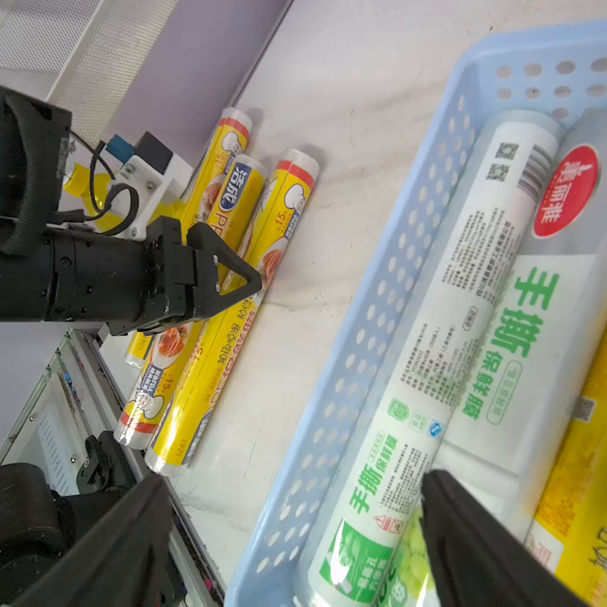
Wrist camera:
Horizontal alignment with the light-blue basket at (562, 70) requires moving which way, left or right? Return JSON. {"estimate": "right"}
how much further forward from the fingertips to the light-blue basket at (562, 70)
(Unit: inches) Round it. Return JSON. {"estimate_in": 6}
For alignment with the light-blue basket at (562, 70), how much vertical motion in the tool frame does the gripper need in inches? Round it. Return JSON. Positive means up. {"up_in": 4}
